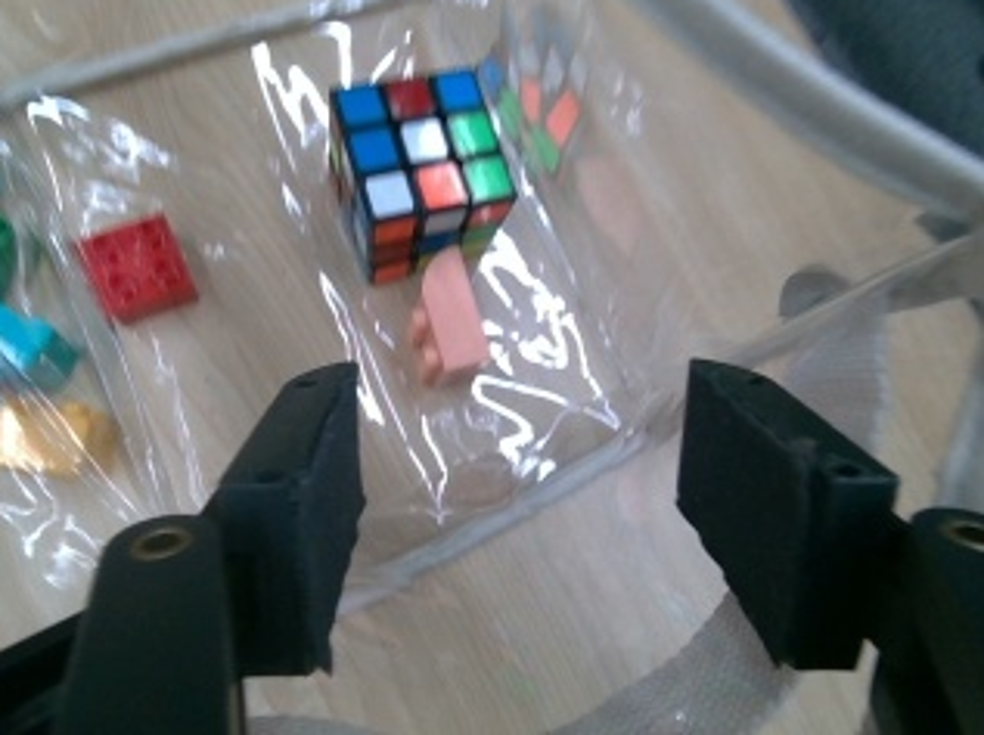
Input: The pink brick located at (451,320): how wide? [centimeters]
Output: 2.6 cm
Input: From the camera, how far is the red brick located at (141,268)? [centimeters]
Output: 24.9 cm
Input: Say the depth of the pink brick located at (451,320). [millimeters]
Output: 256 mm
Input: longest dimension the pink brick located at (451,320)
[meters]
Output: 0.045 m
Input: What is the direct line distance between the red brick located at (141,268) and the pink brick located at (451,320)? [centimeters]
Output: 11.7 cm
